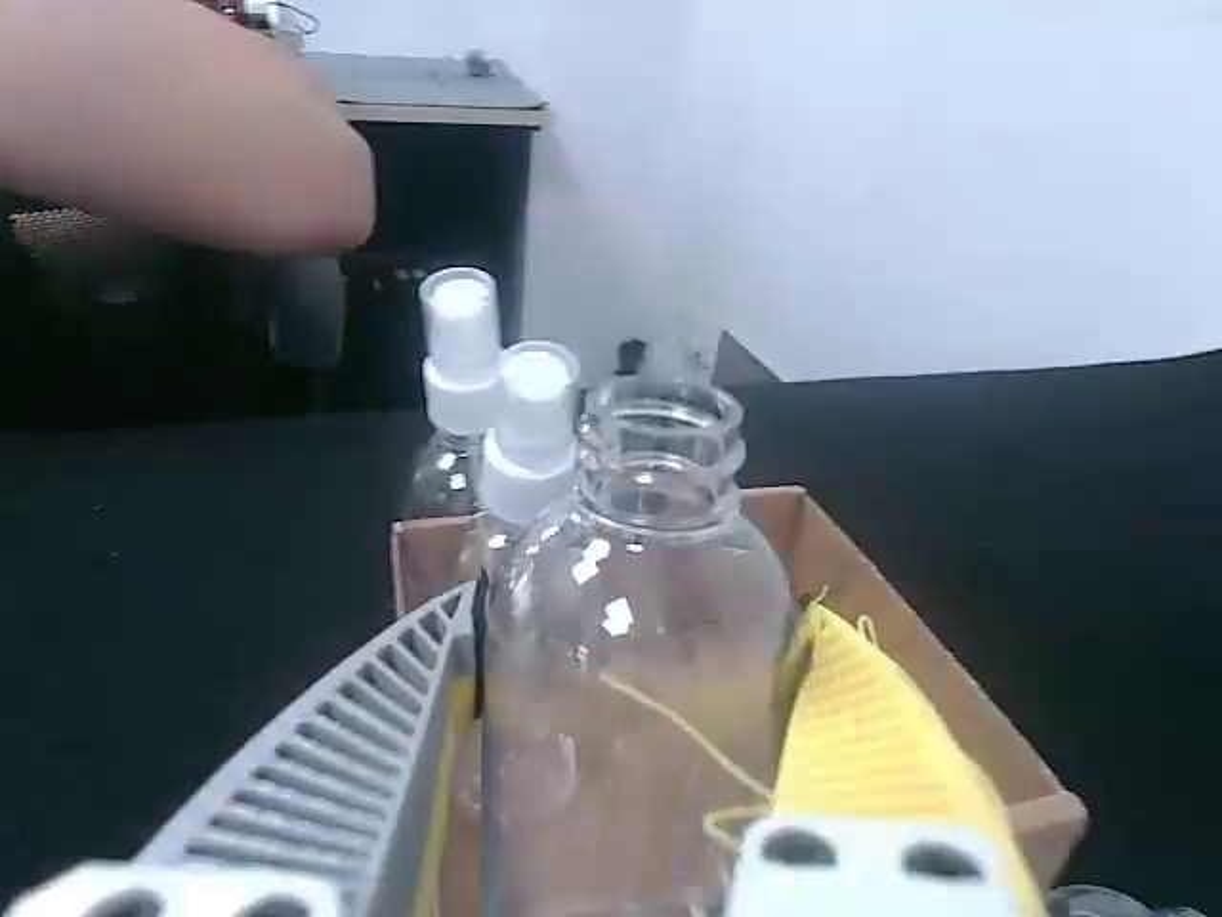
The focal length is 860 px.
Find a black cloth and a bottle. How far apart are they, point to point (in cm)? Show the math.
Black cloth: pixel (193, 572), depth ≈ 35.2 cm
Bottle: pixel (642, 606), depth ≈ 10.3 cm
Gap in the image plane ≈ 16.9 cm
Depth gap = 35.2 - 10.3 = 24.9 cm
Distance = √(gap in the image plane² + depth gap²) = √(16.9² + 24.9²) = 30.1 cm
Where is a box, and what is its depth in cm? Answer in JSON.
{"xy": [821, 558], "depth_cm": 31.8}
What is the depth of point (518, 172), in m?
1.58
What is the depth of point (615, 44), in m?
1.47
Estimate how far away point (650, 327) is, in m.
1.54
